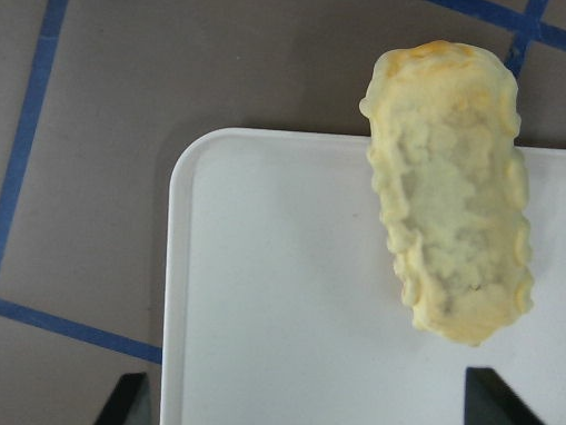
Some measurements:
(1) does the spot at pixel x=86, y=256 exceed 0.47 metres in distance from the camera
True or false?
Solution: false
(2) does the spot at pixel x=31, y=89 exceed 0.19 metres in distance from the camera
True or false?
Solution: true
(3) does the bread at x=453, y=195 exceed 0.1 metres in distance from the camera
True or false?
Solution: true
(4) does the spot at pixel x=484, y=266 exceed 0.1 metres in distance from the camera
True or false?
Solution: true
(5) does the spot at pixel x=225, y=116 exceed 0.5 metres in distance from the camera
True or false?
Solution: false
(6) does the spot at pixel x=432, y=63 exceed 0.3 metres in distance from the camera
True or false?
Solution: false
